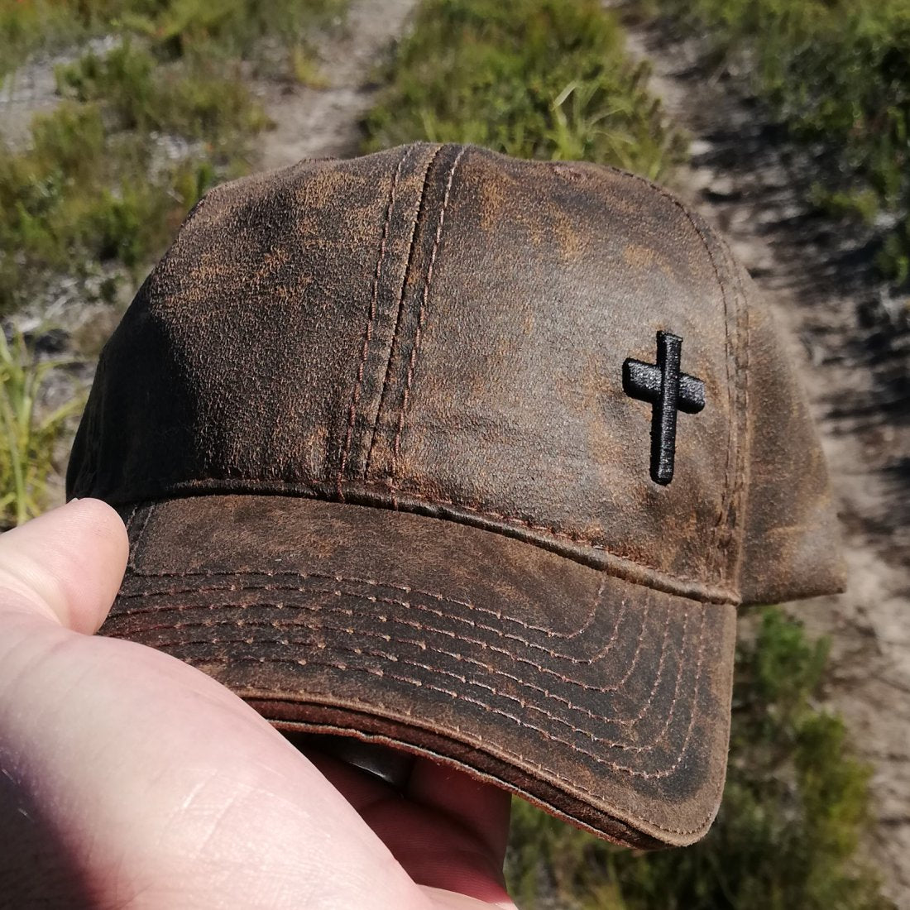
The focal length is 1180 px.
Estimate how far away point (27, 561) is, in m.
0.28
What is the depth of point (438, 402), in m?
0.29
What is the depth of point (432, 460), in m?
0.29
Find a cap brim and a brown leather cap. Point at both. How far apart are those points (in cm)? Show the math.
Cap brim: at (447, 649), depth ≈ 26.9 cm
Brown leather cap: at (466, 471), depth ≈ 29.1 cm
Gap in the image plane ≈ 4.1 cm
Depth gap = 29.1 − 26.9 = 2.2 cm
Straight-line distance = √(gap in the image plane² + depth gap²) = √(4.1² + 2.2²) = 4.7 cm
